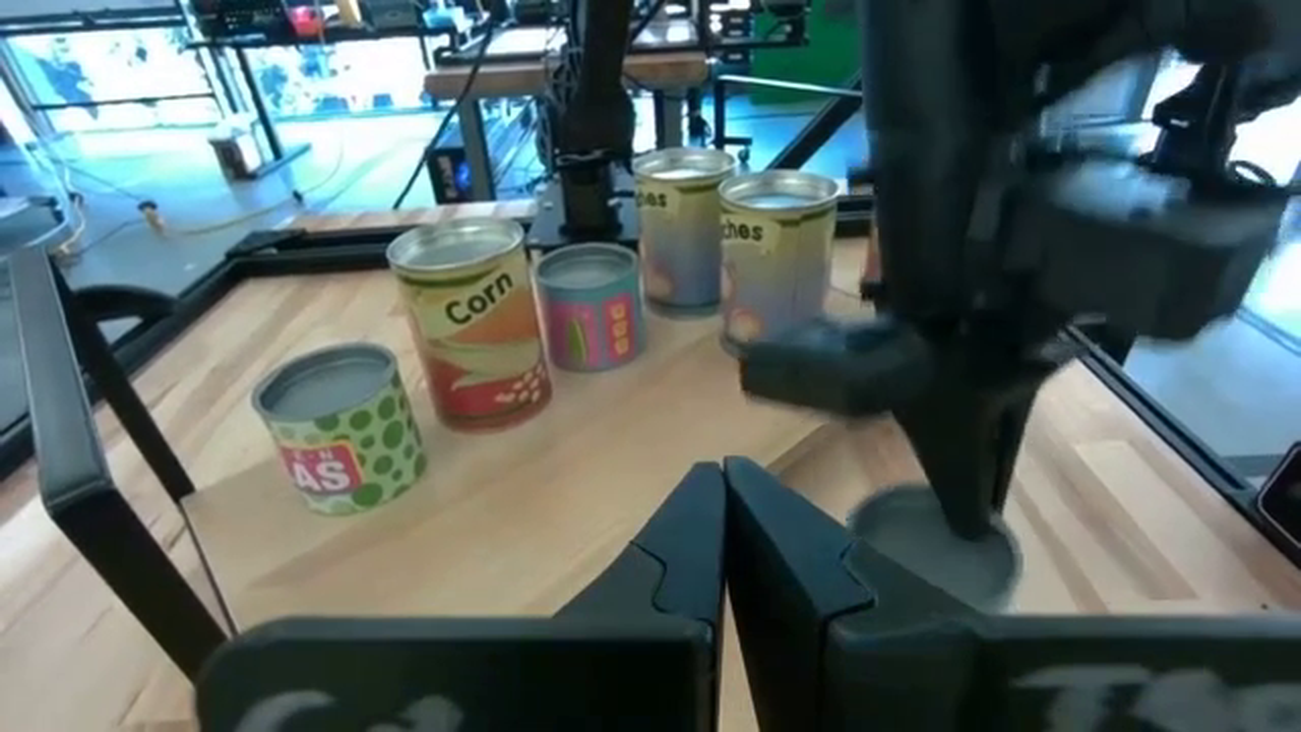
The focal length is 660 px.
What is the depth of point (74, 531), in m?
0.131
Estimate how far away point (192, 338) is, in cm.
56.4
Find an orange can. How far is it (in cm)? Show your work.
Position in the image: (458, 261)
Endpoints: (452, 223), (488, 427)
Size in the image = √((488 - 452)² + (427 - 223)²) = 207 px
Actual size ≈ 10.9 cm
Depth = focal length · actual size / size in the image = 660 · 10.9 / 207 = 34.8 cm
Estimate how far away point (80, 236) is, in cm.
305.8
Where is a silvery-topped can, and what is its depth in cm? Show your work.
Position in the image: (679, 173)
Endpoints: (684, 149), (684, 314)
Size in the image = 314 - 149 = 165 px
Actual size ≈ 10.7 cm
Depth = focal length · actual size / size in the image = 660 · 10.7 / 165 = 42.8 cm
